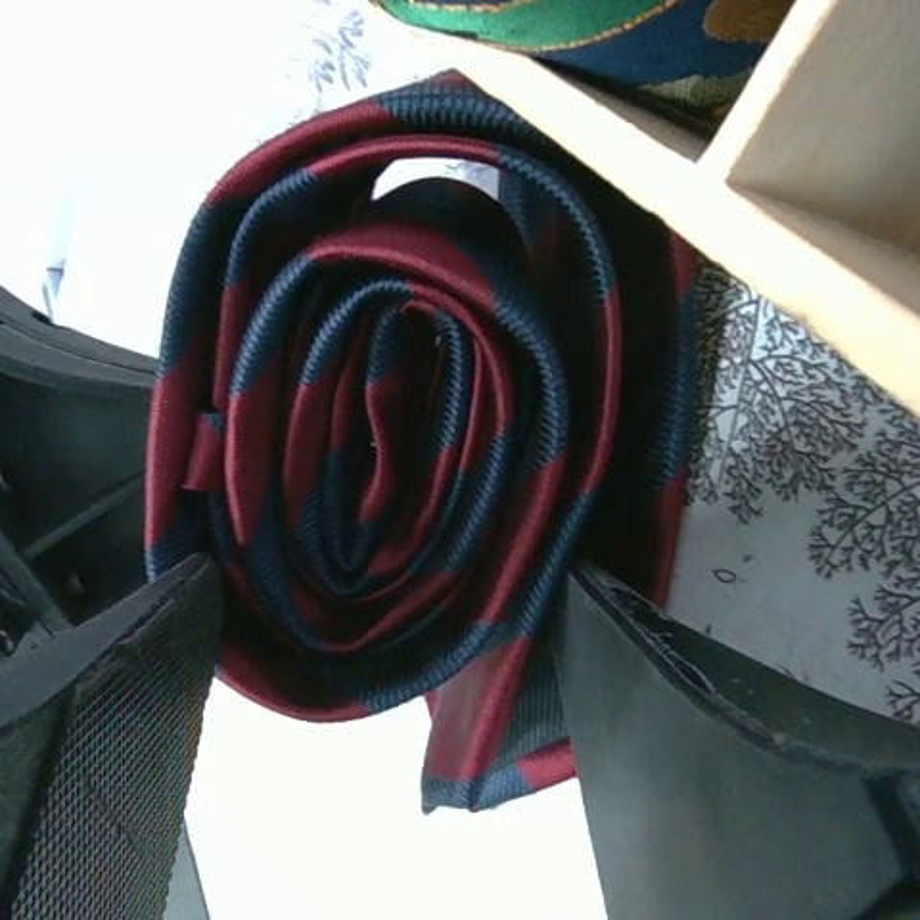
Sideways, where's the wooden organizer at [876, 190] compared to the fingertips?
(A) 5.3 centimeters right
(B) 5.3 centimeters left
A
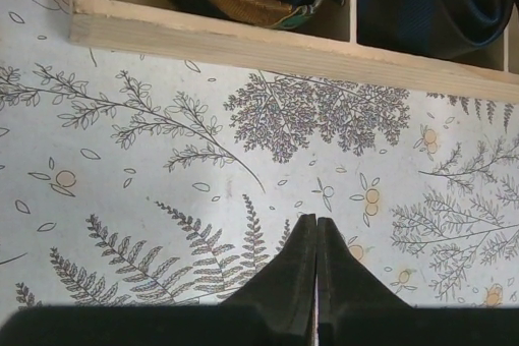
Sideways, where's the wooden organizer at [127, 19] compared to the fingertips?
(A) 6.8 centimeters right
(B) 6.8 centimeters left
B
